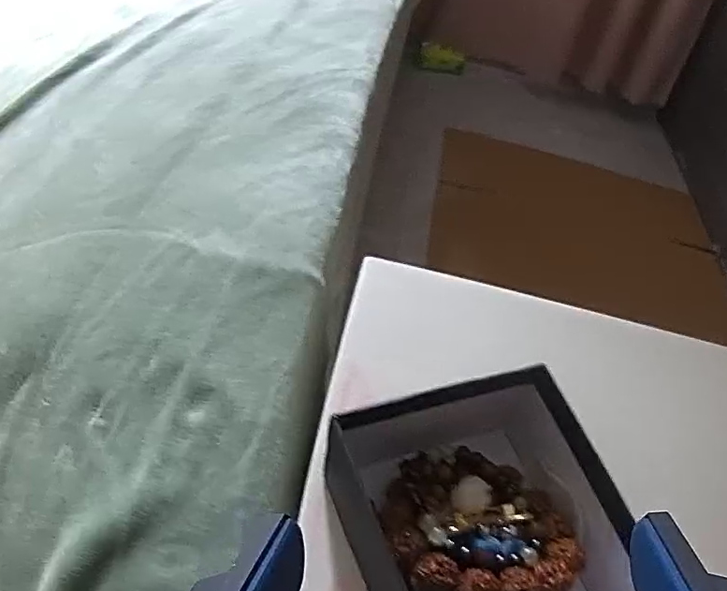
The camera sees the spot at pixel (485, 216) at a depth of 1127 millimetres.
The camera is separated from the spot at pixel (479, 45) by 1514 millimetres.
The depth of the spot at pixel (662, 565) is 82 millimetres.
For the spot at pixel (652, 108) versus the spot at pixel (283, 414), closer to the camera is the spot at pixel (283, 414).
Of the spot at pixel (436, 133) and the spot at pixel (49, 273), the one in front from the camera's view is the spot at pixel (49, 273).
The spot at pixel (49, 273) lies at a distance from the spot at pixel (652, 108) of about 1758 millimetres.
